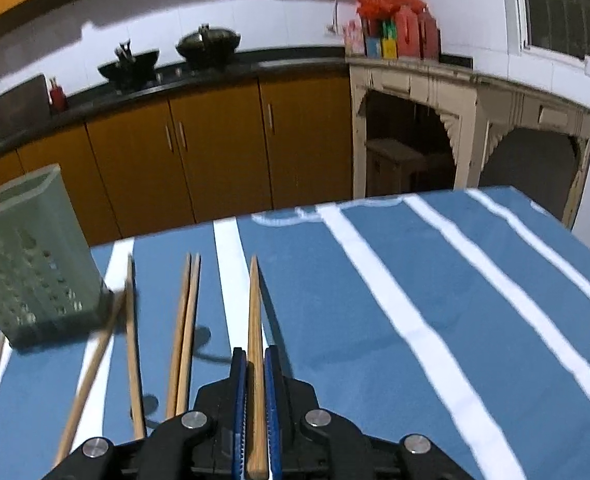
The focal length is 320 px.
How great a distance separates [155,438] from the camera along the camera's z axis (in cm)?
6.0

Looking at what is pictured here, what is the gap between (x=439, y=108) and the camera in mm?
761

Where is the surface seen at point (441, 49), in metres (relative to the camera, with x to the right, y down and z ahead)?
(0.914, -1.166, 1.547)

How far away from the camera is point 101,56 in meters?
1.34

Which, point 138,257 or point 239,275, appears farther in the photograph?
point 138,257

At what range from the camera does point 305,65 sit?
1.22m

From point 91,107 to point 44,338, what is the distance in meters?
1.23

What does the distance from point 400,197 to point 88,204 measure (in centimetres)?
136.5

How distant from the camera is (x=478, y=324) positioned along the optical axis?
237 mm

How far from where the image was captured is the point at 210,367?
0.21m

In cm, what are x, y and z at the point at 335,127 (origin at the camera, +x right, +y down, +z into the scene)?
(19.5, -51.7, 140.0)

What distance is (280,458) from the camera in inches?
2.49

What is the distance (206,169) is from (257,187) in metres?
0.25

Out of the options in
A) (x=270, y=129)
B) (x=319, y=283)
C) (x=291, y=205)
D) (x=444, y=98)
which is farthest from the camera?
(x=291, y=205)

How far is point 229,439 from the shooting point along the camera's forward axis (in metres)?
0.07

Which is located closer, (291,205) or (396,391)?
(396,391)

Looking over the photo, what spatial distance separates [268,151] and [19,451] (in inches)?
54.09

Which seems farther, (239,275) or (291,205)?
(291,205)

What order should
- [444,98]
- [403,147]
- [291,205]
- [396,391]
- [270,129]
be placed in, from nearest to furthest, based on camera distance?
[396,391], [444,98], [403,147], [270,129], [291,205]

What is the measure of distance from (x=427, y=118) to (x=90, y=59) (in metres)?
1.83

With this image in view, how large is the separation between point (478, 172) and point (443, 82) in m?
0.25

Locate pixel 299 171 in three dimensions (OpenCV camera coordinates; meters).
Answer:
(0.026, -0.322, 1.479)

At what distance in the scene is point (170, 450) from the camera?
58 millimetres
